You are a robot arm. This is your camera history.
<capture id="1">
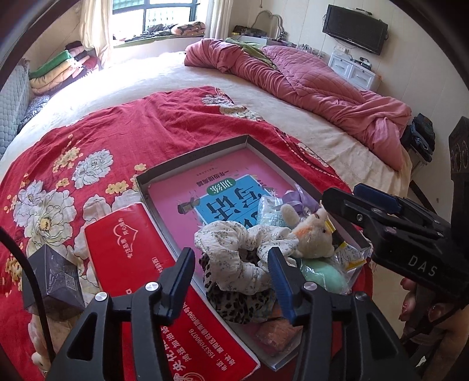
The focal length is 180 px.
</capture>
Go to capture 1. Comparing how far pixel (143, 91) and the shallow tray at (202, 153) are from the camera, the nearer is the shallow tray at (202, 153).
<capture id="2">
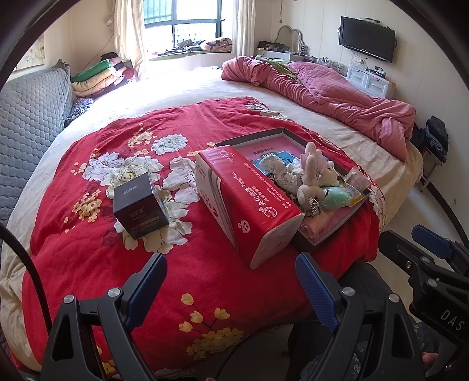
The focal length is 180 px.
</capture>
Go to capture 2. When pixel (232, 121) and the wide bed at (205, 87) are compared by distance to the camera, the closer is pixel (232, 121).
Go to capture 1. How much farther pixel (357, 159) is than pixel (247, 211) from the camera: one hundred fifty-four millimetres.
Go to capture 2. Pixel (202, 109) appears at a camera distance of six hundred twenty-five millimetres.
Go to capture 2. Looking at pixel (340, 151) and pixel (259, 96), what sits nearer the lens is pixel (340, 151).
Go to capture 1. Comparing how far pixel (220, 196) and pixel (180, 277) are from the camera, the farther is pixel (220, 196).
